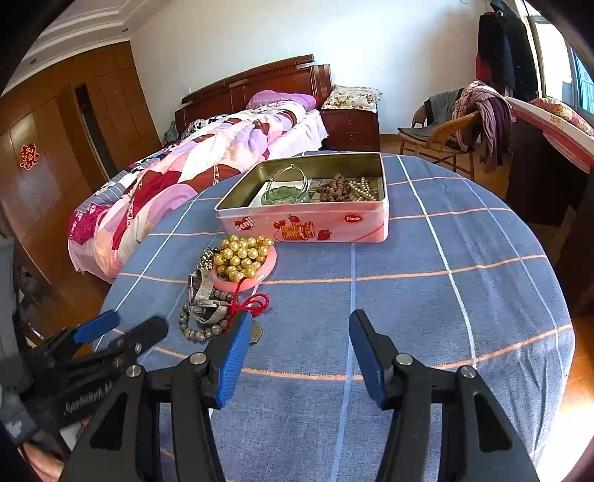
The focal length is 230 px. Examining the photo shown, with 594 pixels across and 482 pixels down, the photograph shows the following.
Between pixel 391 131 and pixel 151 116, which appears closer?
pixel 391 131

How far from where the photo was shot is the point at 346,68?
1.660 metres

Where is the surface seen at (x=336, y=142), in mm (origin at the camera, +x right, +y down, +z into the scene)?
(351, -1068, 1960)

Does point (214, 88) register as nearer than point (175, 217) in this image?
No

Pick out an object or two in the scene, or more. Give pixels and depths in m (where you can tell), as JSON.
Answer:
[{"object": "patchwork quilt", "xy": [193, 159], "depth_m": 0.829}, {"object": "grey bead bracelet", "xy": [197, 332]}, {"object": "dark desk", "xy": [546, 178]}, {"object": "green bangle", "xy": [284, 192]}, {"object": "silver watch", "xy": [202, 296], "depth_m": 0.194}, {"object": "open pink tin", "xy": [308, 222], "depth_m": 0.232}]

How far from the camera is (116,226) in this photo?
0.727 m

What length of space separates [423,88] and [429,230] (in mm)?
2372

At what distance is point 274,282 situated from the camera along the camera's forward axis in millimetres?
216

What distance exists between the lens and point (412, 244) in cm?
21.3

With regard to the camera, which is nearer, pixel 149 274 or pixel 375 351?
pixel 375 351

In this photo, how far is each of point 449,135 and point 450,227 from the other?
3.169 ft

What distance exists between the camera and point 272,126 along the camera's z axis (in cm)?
112.1

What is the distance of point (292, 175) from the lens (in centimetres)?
35.8

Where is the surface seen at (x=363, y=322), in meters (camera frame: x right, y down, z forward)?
(0.029, 0.031, 0.100)

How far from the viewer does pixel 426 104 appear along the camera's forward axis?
3.478 feet

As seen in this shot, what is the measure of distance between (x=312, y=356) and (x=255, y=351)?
0.045m

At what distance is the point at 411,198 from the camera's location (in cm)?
27.0

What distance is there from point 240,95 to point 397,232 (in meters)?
2.548
